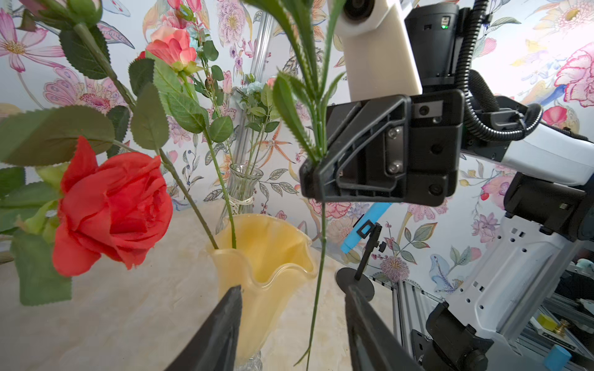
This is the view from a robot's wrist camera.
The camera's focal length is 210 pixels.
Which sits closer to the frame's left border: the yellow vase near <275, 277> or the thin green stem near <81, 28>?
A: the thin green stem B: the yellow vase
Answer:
A
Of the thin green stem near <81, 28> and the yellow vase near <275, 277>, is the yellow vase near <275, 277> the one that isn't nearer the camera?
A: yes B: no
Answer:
A
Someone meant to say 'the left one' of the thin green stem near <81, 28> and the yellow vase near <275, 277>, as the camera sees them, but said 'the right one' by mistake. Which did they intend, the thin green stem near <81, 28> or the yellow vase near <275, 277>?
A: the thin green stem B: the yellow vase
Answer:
A
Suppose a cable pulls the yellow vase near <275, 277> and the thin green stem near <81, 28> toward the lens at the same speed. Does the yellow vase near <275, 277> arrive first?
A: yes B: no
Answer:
B
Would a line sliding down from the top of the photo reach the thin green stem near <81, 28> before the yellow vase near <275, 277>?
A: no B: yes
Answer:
B
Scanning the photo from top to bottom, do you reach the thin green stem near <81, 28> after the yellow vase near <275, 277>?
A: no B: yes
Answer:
A
